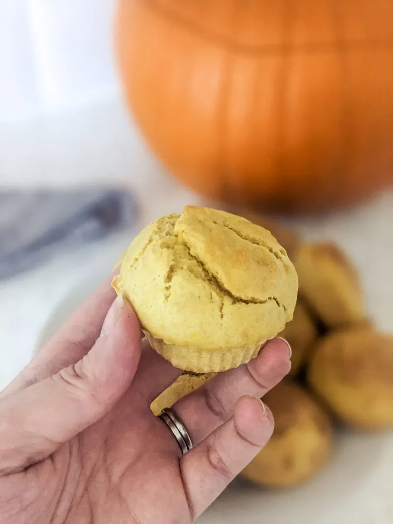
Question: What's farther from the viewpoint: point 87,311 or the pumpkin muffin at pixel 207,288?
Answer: Point 87,311 is the more distant one.

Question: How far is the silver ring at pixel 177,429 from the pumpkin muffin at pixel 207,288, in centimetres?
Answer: 8.2 cm

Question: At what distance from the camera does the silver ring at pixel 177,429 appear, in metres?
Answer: Around 0.291 m.

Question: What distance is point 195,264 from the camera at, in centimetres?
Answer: I'd say 24.0 cm.

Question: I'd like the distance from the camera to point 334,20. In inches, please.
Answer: 11.7 in from the camera.

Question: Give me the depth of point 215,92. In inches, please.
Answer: About 12.3 in from the camera.

